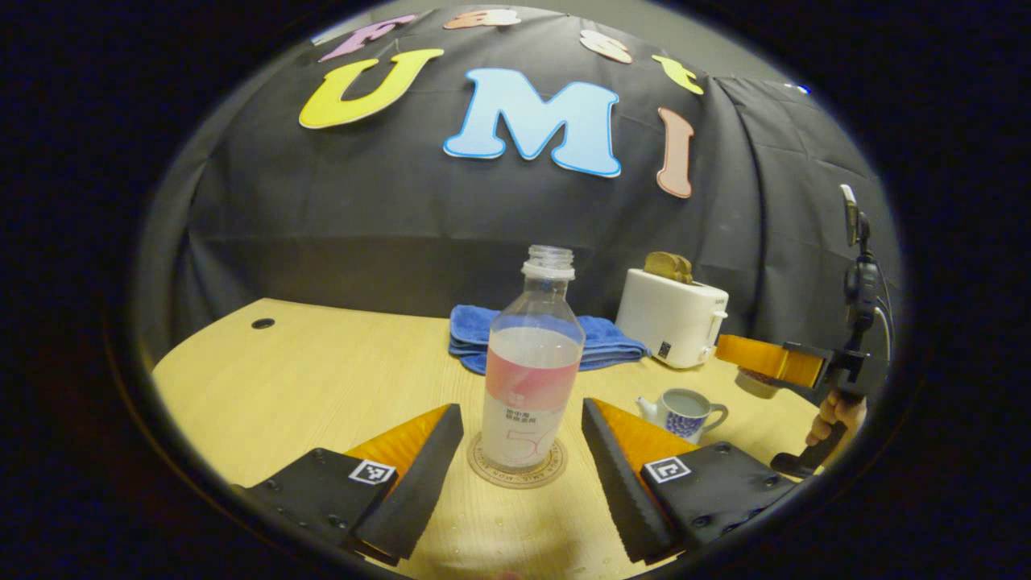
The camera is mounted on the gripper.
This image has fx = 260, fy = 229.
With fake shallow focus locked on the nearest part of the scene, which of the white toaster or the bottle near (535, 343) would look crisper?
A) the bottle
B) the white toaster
A
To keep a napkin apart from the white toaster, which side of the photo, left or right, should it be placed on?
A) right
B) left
B
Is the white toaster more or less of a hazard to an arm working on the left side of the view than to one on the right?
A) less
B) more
A
